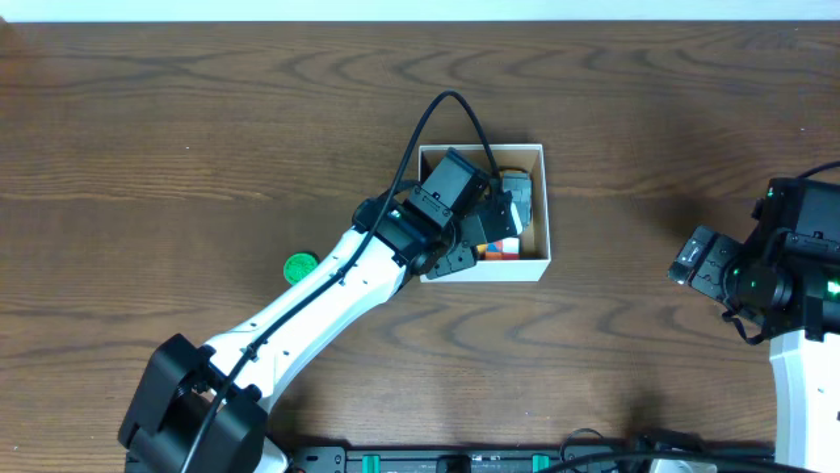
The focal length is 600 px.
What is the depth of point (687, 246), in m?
0.66
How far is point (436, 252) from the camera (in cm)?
55.9
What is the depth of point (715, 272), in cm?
63.5
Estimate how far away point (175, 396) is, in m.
0.46
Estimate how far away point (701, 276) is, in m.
0.64
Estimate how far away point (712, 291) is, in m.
0.64
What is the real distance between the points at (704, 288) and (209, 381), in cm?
50.0
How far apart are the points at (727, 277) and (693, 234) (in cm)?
6.6
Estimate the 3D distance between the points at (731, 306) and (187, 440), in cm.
54.1
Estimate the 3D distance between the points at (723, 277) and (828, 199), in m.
0.14
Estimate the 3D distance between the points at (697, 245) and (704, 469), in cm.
24.1
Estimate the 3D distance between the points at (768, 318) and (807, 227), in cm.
8.7
